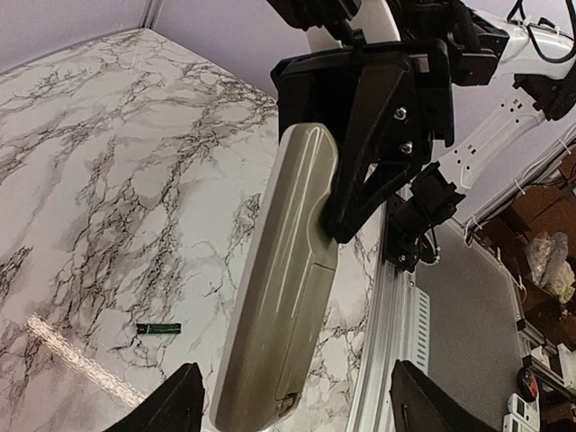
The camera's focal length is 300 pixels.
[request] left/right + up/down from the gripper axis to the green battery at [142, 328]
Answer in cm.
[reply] Move 14 centimeters left and 10 centimeters down.
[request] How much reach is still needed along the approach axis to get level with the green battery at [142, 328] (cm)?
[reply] 12 centimeters more.
